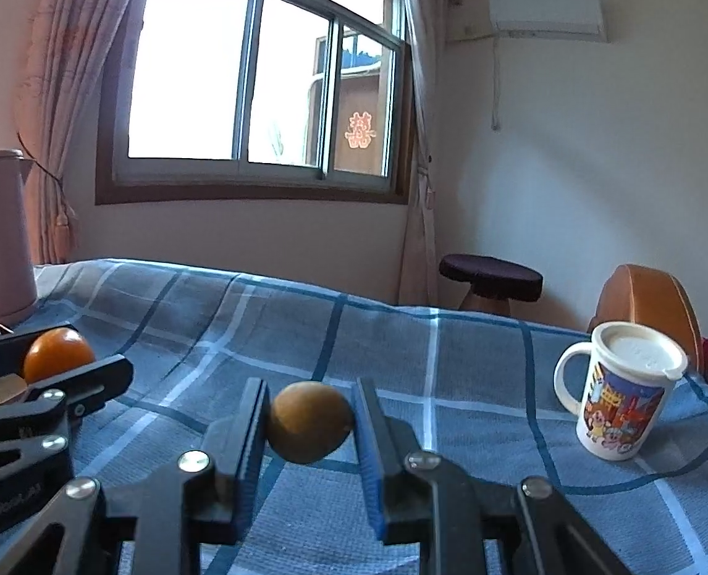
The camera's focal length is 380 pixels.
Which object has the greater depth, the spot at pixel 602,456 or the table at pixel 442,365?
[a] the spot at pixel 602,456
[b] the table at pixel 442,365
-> [b] the table at pixel 442,365
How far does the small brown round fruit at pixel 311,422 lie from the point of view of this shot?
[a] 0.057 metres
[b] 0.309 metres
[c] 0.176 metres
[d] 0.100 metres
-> [d] 0.100 metres
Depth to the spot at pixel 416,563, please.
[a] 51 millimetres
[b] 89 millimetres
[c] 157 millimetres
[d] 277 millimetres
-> [c] 157 millimetres
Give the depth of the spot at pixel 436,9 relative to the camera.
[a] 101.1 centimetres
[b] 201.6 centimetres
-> [b] 201.6 centimetres
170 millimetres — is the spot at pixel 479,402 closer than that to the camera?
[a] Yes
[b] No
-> [b] No
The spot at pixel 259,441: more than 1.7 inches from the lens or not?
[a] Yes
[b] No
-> [a] Yes
